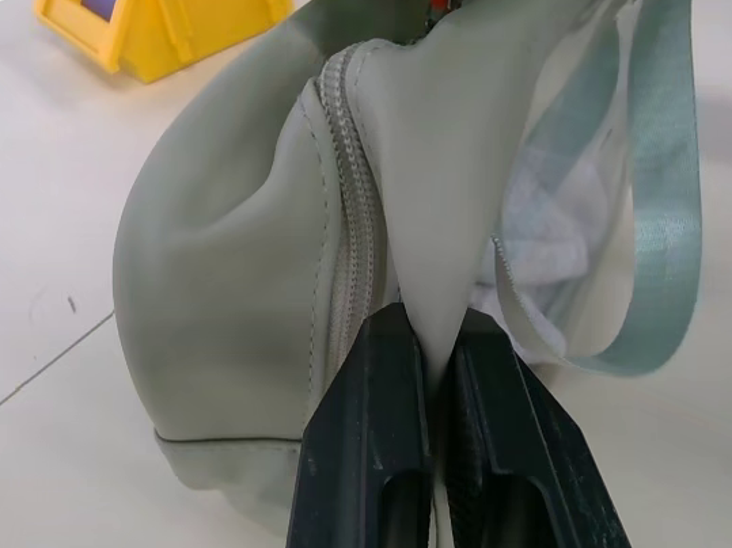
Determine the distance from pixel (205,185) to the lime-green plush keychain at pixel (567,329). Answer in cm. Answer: I'd need a view that shows the lime-green plush keychain, and this one doesn't.
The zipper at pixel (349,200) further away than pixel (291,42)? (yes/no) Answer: No
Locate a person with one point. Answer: I don't see the person anywhere in the frame.
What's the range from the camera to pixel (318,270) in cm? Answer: It's 10.2 centimetres away.
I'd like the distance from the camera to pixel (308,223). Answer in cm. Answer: It's roughly 9.9 centimetres from the lens.
